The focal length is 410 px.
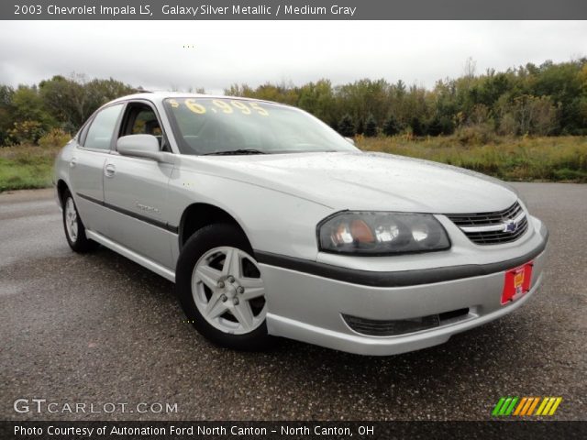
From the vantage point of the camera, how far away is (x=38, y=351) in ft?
6.94

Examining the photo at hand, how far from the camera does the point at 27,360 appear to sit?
2.03m

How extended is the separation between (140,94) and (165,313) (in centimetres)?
163

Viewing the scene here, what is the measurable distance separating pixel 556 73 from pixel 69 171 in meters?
62.8

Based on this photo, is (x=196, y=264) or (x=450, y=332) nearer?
(x=450, y=332)

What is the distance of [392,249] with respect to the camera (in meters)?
1.58

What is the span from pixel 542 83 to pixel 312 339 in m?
62.0

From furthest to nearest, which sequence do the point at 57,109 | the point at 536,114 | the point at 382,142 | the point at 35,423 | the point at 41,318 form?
the point at 57,109 > the point at 536,114 > the point at 382,142 > the point at 41,318 > the point at 35,423

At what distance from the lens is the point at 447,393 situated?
1.76 m

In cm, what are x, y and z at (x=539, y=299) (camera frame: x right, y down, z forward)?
(167, 54, 278)

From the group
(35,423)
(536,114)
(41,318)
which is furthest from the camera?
(536,114)

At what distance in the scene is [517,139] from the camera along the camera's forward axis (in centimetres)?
2433

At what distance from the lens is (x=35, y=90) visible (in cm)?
5194

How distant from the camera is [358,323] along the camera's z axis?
1.59 m

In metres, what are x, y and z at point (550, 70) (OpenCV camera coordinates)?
(33.85, -19.73, 53.84)

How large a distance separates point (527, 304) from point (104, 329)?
265 cm

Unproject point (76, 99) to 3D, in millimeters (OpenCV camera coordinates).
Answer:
(-26702, -14847, 50375)

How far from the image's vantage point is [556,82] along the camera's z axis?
169ft

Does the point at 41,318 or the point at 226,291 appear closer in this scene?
the point at 226,291

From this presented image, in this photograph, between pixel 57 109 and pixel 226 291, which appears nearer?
pixel 226 291

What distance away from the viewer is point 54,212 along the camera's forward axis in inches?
257

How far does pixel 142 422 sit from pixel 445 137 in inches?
1163

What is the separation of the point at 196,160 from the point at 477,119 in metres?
39.0
